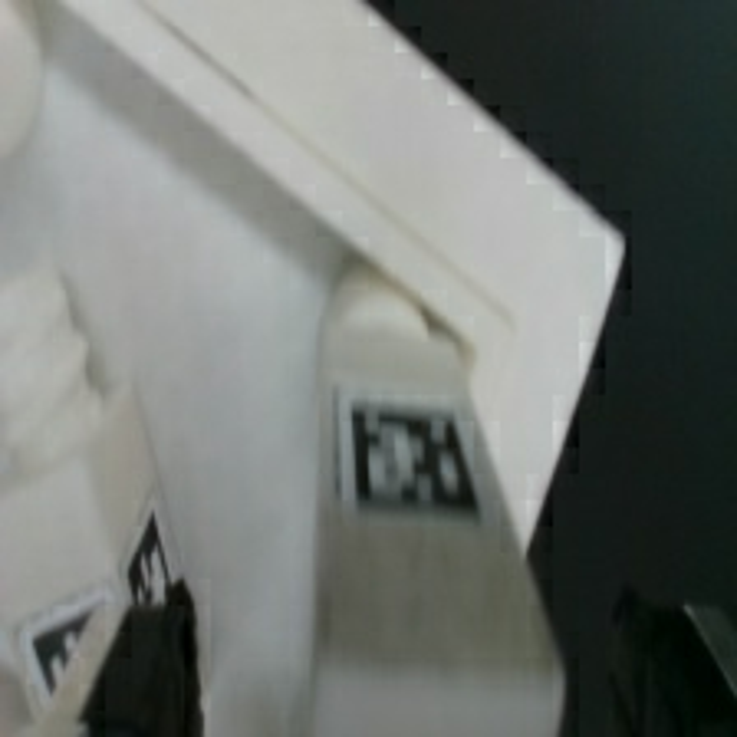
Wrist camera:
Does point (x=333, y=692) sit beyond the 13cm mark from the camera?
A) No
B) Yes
A)

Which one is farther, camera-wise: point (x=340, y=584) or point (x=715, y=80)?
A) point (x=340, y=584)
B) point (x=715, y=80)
B)

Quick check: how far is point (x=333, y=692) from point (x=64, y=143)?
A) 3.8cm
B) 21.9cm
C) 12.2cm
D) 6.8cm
C)

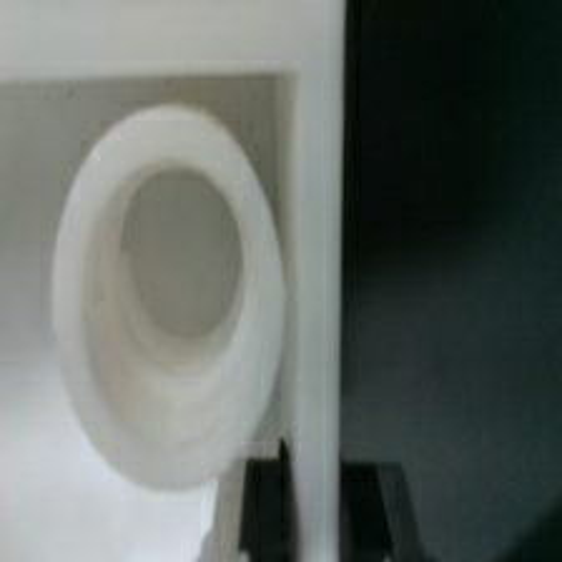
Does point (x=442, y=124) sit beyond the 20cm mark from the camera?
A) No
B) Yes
A)

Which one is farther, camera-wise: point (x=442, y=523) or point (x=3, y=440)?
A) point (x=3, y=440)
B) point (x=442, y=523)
B)

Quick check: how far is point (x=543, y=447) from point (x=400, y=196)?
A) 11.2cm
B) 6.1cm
B)

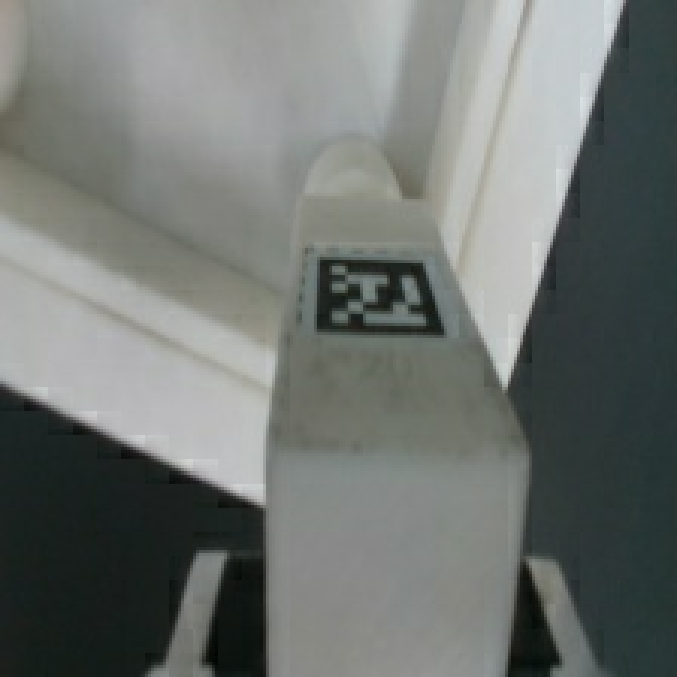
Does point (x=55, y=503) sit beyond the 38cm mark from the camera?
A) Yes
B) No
B)

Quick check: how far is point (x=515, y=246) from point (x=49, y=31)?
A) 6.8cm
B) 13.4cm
B)

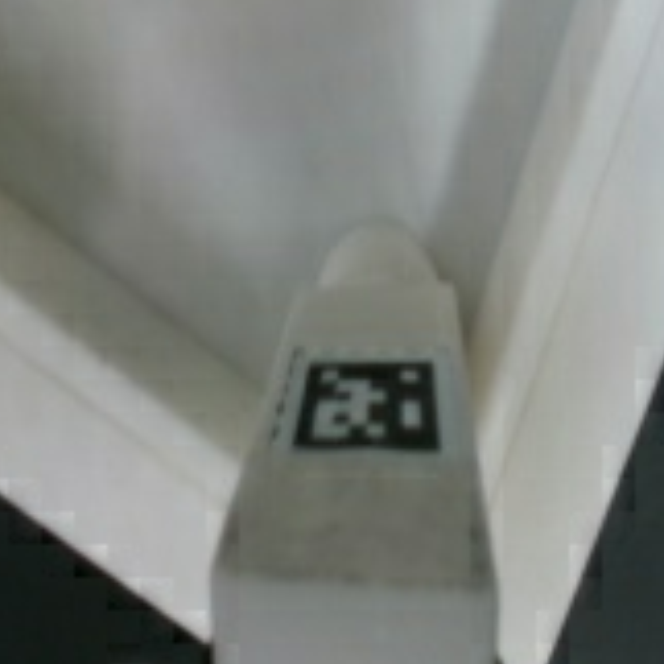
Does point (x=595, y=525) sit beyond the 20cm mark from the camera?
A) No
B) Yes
A)

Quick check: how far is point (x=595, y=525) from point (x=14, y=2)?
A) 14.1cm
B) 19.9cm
A)

